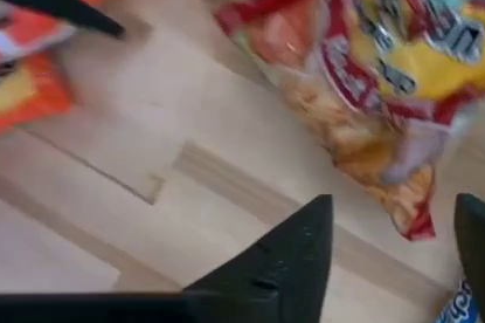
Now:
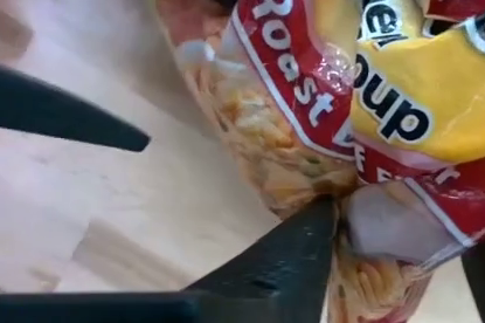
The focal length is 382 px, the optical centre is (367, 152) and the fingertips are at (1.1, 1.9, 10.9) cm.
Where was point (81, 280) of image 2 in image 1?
[180, 180]
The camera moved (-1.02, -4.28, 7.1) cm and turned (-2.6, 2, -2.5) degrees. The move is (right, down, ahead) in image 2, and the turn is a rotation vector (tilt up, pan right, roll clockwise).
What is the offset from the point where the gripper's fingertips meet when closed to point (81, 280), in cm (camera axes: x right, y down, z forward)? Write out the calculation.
In image 1: (180, 180)
Lens distortion: small
Corrected for the turn = (180, 180) rotated by (2.6, -2, 2.5) degrees = (163, 154)
Shift in y = 154 − 280 = -126 px
Pixels from centre = 154 − 152 = 2 px
Depth = (focal length × move down − pixels from centre × move ahead) / shift = (382 × (-4.28) − 2 × 7.1) / (-126) = (-1634.96 − 14.2) / (-126) = -1649.16 / (-126) = 13.1 cm
Right of the camera ≈ -10.0 cm
Down from the camera ≈ 4.4 cm
From the fingertips = (right, down, depth) − fingertips = (-10.0, 4.4, 13.1) − (1.1, 1.9, 10.9) = (-11.1, 2.5, 2.2) cm
If I closed now, would that point be between the fingertips? no
